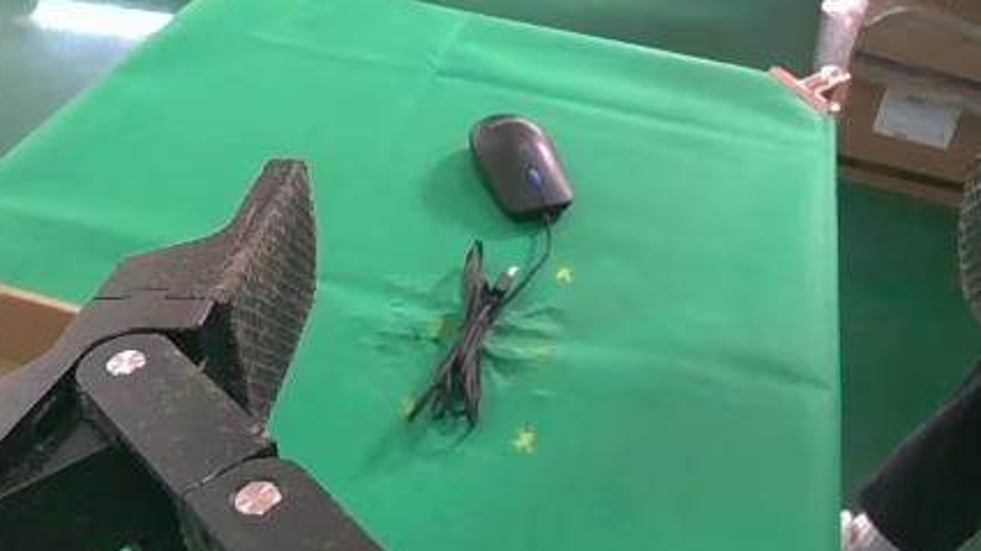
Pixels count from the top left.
Set the gripper width for the black mouse at (518, 167): how wide is it in cm? Number only.

5.8

Need depth of the black mouse at (518, 167) from the camera. Report lengths in cm. Number only.

72.7

